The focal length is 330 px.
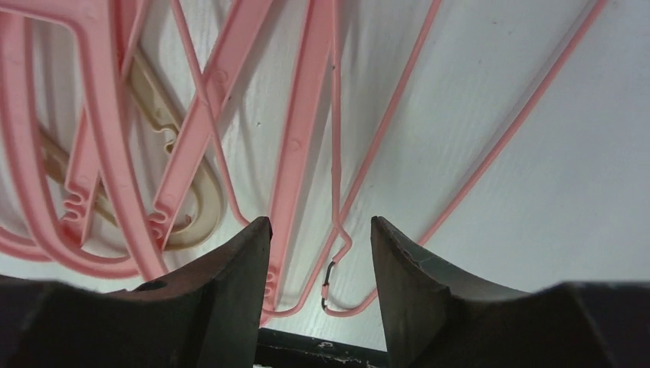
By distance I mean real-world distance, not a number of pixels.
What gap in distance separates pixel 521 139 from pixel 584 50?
1.92 inches

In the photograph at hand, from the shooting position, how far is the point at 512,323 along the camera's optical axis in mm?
43

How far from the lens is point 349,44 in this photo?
165 mm

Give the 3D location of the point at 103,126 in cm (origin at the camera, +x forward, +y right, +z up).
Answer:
(17.1, -11.4, 3.1)

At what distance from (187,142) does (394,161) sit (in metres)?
0.117

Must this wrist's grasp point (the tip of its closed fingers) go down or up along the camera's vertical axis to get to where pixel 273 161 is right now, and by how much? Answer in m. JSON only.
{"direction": "up", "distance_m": 0.031}

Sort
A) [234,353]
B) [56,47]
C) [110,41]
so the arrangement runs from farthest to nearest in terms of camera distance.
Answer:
[56,47] → [110,41] → [234,353]

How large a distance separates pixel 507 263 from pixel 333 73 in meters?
0.167

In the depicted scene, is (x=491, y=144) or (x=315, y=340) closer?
(x=491, y=144)

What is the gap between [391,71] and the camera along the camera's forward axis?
0.558 feet

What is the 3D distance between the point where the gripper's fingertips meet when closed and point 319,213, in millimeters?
60

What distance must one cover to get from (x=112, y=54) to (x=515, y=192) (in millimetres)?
227

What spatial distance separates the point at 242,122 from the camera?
0.610ft

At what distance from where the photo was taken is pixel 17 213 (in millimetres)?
220

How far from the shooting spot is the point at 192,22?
16.4 centimetres

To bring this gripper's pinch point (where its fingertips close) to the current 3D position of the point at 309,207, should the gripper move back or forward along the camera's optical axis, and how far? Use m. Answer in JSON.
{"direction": "forward", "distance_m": 0.058}

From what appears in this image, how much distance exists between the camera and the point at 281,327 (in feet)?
0.842

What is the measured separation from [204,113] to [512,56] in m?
0.160

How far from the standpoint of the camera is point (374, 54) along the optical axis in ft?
0.546

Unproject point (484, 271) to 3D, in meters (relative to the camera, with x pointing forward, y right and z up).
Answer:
(0.222, 0.108, -0.058)

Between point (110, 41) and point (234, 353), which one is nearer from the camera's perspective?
point (234, 353)

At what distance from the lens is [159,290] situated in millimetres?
69

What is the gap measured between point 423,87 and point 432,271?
0.116 meters

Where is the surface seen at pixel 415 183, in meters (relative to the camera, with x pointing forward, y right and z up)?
(0.197, 0.054, 0.001)

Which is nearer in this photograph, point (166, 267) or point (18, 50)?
point (18, 50)

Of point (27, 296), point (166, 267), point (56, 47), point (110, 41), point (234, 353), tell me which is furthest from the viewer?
point (166, 267)

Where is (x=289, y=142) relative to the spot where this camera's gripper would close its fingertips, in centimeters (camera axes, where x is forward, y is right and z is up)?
(3.9, -1.8, 4.1)
